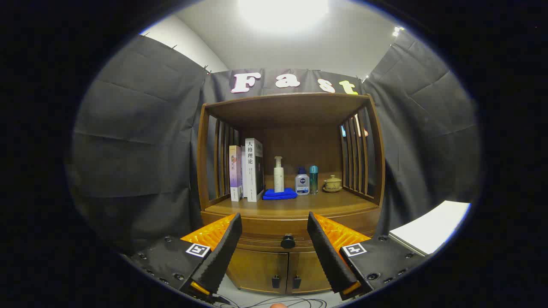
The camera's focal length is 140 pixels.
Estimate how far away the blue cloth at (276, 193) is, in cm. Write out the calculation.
Real size: about 12.3 cm
Opposite edges: (263, 195), (295, 192)
Size in the image = sqrt((295 - 263)^2 + (195 - 192)^2) = 32 px
Distance from the camera = focal length * real size / size in the image = 140 * 12.3 / 32 = 53.8 cm
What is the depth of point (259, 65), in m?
1.430
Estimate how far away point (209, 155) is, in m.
0.811
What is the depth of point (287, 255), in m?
0.309
